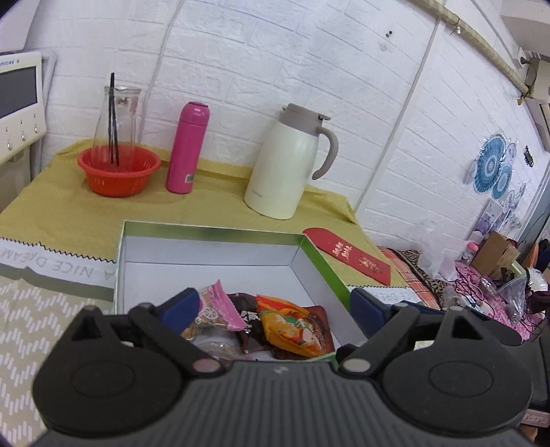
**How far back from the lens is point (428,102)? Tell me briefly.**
Roughly 0.647 m.

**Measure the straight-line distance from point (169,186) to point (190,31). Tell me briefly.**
Estimated: 0.356 m.

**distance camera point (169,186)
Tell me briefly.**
0.510 m or so.

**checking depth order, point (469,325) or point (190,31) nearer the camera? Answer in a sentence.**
Point (469,325) is nearer the lens.

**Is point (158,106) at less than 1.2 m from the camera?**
yes

